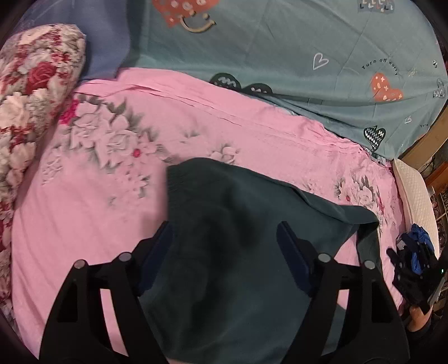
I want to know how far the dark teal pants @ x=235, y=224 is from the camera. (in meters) It's about 0.229 m away.
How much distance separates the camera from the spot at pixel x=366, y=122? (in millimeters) About 416 mm.
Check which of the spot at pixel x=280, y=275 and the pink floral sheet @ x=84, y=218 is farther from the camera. The spot at pixel x=280, y=275 is the farther one.
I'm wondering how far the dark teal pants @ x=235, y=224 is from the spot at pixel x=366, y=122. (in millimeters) My estimate is 569 mm.
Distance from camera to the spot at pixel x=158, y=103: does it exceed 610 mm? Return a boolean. False
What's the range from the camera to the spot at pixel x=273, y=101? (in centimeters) That's 37.9 cm.
